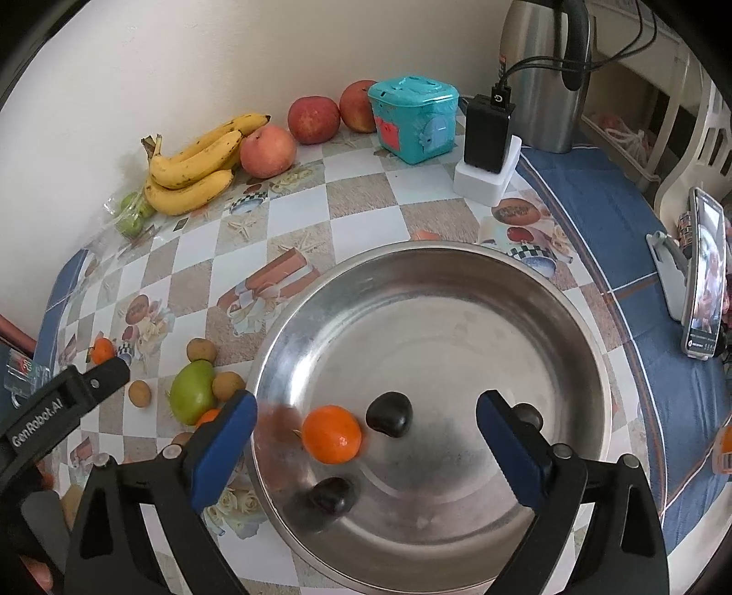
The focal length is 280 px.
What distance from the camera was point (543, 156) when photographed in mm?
266

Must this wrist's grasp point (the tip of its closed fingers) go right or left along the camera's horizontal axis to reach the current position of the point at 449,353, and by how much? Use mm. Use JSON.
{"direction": "right", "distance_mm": 58}

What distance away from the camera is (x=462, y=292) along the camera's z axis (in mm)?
198

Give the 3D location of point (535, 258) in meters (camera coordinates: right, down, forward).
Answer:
(0.147, -0.049, 0.206)

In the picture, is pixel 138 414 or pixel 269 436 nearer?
pixel 269 436

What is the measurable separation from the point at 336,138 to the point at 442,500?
16.56 inches

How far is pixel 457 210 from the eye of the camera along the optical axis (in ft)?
0.794

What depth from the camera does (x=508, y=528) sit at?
12.3cm

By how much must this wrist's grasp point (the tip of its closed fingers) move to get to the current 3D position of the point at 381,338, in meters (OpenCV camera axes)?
(0.011, -0.020, 0.071)

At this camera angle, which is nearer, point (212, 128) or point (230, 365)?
point (230, 365)

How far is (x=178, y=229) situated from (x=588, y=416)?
472 millimetres

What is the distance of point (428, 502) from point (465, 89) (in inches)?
21.97

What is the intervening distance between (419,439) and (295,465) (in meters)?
0.084

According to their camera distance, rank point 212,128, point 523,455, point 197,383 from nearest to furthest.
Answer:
point 523,455 → point 197,383 → point 212,128

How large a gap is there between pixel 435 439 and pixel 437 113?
0.293 metres

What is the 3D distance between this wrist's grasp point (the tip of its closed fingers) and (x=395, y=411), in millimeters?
39

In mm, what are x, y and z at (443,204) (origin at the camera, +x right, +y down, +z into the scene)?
(76, -106, 248)

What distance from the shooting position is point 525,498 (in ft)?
0.206

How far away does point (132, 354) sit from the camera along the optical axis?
0.240m

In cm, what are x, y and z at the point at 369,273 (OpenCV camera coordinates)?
(0.3, -2.9, 19.7)

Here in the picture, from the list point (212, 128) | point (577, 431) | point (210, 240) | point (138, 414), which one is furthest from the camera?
point (212, 128)

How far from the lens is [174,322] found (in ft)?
0.802

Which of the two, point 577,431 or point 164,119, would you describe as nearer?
point 577,431

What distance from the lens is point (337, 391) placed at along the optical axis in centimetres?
18.9

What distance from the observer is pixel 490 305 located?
0.192 meters

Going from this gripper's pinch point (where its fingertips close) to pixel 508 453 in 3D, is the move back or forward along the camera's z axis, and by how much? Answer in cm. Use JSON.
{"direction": "back", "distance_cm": 5.0}

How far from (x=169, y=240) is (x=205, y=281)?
4.96 inches
